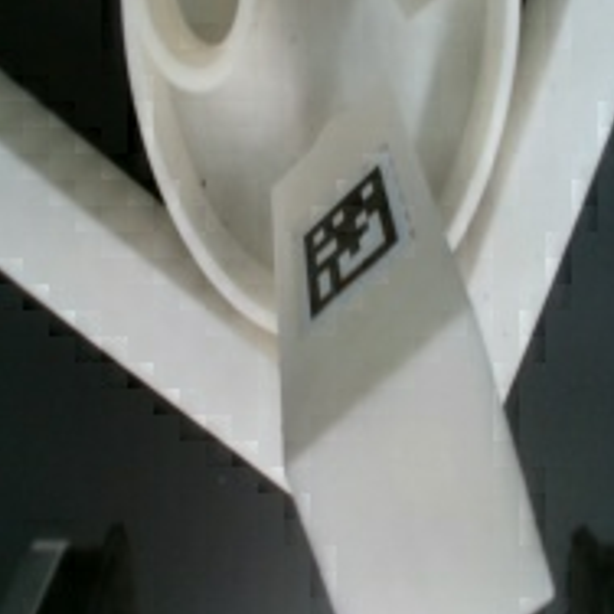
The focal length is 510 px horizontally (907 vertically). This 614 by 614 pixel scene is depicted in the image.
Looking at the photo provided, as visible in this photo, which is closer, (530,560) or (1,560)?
(530,560)

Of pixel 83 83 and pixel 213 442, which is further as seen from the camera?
pixel 213 442

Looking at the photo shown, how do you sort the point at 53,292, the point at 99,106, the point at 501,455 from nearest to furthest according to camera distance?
1. the point at 501,455
2. the point at 53,292
3. the point at 99,106

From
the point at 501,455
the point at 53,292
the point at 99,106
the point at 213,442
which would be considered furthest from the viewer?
the point at 213,442

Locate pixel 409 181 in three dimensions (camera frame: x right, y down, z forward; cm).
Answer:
(2.2, -1.5, 10.8)

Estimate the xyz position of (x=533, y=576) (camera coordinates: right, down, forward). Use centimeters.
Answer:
(3.9, 2.6, 8.8)

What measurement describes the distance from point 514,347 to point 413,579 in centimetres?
7.1

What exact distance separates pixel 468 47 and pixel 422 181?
0.171ft

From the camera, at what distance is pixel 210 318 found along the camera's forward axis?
14.8 centimetres

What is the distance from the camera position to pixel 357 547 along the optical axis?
0.090 metres

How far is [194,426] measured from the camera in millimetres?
189

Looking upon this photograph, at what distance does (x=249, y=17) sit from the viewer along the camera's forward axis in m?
0.132

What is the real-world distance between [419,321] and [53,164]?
113 millimetres

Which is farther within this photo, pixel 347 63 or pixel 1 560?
pixel 1 560

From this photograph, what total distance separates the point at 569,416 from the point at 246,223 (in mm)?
120

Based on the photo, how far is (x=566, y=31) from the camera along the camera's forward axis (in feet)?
0.425

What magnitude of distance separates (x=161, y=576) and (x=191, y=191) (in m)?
0.096

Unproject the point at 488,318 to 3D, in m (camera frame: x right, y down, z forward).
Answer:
(0.051, 0.002, 0.144)

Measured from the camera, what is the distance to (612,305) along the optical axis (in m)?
0.175

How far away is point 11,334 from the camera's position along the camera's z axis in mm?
185

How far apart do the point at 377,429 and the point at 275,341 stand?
7.1 cm

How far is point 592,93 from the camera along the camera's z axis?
0.132 m

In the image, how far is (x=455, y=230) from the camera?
14.0 centimetres
